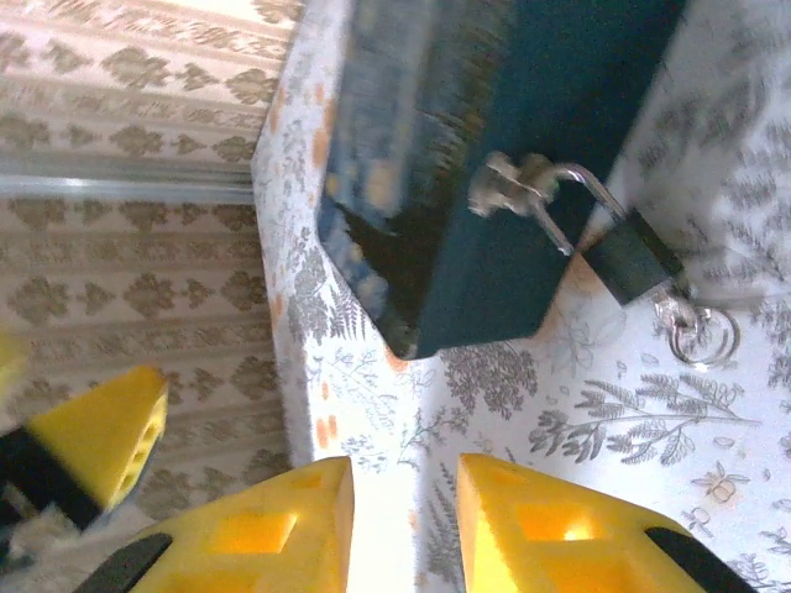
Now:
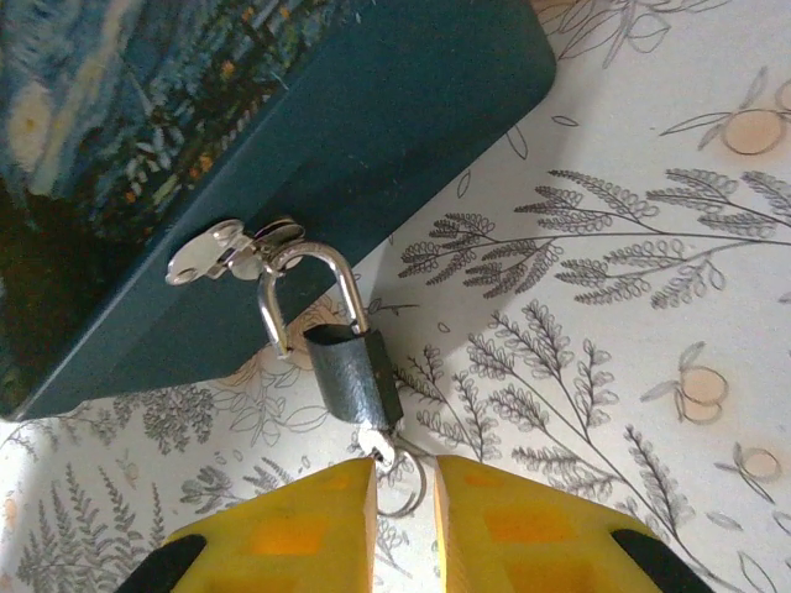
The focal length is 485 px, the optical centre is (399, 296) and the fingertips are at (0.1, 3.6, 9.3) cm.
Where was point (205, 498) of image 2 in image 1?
[550, 439]
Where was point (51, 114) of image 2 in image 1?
[387, 170]
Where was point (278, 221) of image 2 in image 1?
[528, 155]
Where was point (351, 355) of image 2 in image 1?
[627, 240]
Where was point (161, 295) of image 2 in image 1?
[467, 227]
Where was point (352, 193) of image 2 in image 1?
[572, 128]
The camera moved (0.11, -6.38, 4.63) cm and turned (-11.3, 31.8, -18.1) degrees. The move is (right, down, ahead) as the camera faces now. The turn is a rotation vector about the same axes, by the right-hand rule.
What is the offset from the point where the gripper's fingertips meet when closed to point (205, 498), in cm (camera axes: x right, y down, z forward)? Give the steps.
Match in image 1: (550, 439)
Lens distortion: small
Corrected for the turn = (550, 439) rotated by (11.3, -31.8, 18.1) degrees = (241, 335)
Shift in y = 335 - 498 = -163 px
Pixels from centre = 335 - 296 = 39 px
Depth = (focal length * move down - pixels from centre * move ahead) / shift = (485 * (-6.38) - 39 * 4.63) / (-163) = (-3094.3 - 180.57) / (-163) = -3274.87 / (-163) = 20.1 cm
Right of the camera = (x - centre x) * depth / focal length = (205 - 399) * 20.1 / 485 = -8.0 cm
Down from the camera = (y - centre y) * depth / focal length = (498 - 296) * 20.1 / 485 = 8.4 cm
From the fingertips = (right, down, depth) - fingertips = (-8.0, 8.4, 20.1) - (0.1, 3.6, 9.3) = (-8.1, 4.8, 10.8) cm
Between the fingers? no
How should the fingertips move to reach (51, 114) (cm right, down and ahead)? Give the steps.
Match in image 1: (387, 170)
Lens distortion: small
Corrected for the turn = (387, 170) rotated by (11.3, -31.8, 18.1) degrees = (146, -19)
Shift in y = -19 - 114 = -133 px
Pixels from centre = -19 - 296 = -315 px
Depth = (focal length * move down - pixels from centre * move ahead) / shift = (485 * (-6.38) - (-315) * 4.63) / (-133) = (-3094.3 - (-1458.45)) / (-133) = -1635.85 / (-133) = 12.3 cm
Right of the camera ≈ -9.0 cm
Down from the camera ≈ -4.7 cm
From the fingertips = (right, down, depth) - fingertips = (-9.0, -4.7, 12.3) - (0.1, 3.6, 9.3) = (-9.1, -8.3, 3.0) cm
Between the fingers? no
